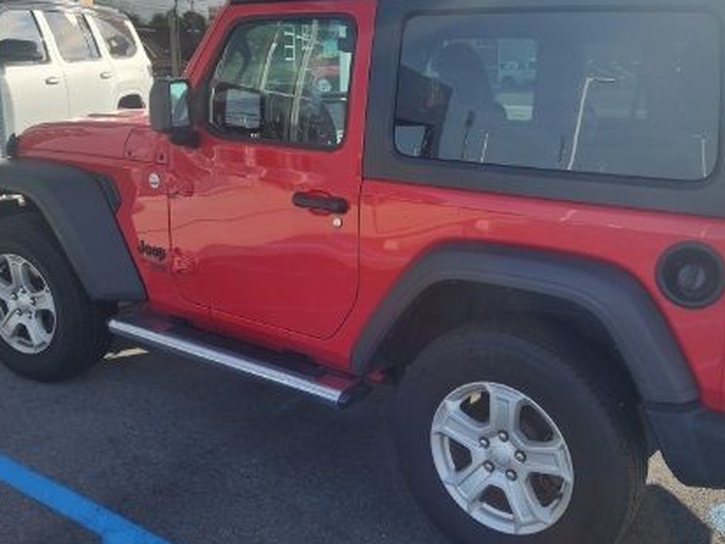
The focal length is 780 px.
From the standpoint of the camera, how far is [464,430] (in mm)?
2623

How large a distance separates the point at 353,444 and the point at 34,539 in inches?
50.0

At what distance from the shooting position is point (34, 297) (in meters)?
3.92

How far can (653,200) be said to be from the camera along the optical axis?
2.13 metres

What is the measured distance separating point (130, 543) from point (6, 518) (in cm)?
50

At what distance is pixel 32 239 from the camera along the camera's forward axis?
378 centimetres

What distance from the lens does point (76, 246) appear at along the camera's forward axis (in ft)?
11.8

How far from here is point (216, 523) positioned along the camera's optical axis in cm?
290

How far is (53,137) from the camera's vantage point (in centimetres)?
384

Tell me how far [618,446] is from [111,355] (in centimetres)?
301

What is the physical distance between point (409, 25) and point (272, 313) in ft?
4.04

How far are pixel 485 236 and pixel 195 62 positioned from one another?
1.56 m

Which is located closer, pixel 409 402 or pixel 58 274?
pixel 409 402

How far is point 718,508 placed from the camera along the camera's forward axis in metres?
2.92

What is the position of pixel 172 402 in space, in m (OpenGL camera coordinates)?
(-0.90, -0.62, -3.86)

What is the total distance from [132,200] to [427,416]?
1704mm

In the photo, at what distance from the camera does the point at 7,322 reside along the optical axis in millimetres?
4037

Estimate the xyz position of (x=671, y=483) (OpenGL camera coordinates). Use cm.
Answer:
(125, -86, -309)

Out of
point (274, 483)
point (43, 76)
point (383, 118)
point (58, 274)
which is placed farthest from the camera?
point (43, 76)

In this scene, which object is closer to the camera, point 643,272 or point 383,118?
point 643,272

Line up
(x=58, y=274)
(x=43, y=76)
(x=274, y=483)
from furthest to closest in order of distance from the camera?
(x=43, y=76), (x=58, y=274), (x=274, y=483)

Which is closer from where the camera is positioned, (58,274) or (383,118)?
(383,118)

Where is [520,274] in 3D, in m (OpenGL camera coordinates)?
(0.48, -0.01, -2.31)
